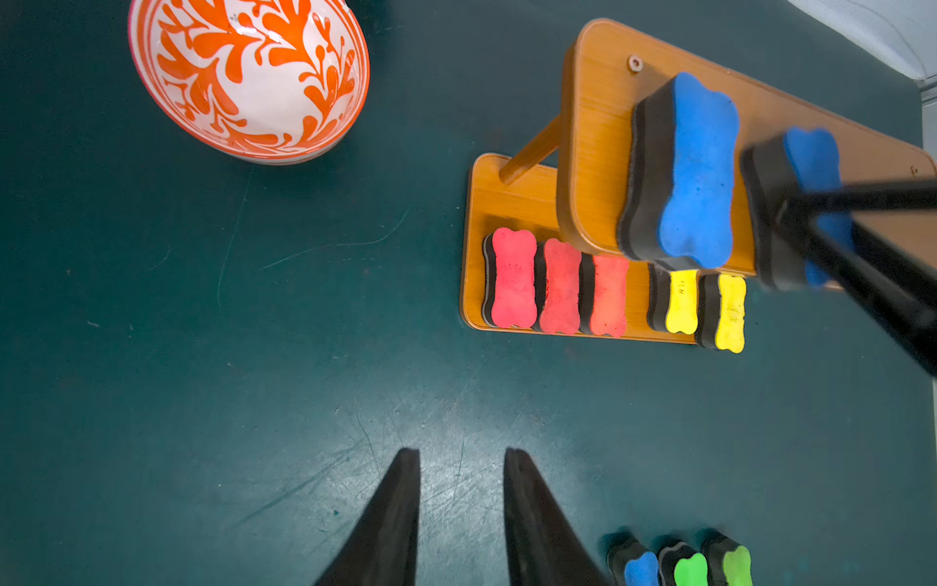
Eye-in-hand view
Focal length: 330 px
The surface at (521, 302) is 1 inch above the table.
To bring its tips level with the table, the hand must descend 6 inches.
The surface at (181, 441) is 0 inches above the table.
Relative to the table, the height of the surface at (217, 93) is 1 inch.
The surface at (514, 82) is 0 inches above the table.
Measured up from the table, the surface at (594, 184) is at 6 inches.
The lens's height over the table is 10 inches.
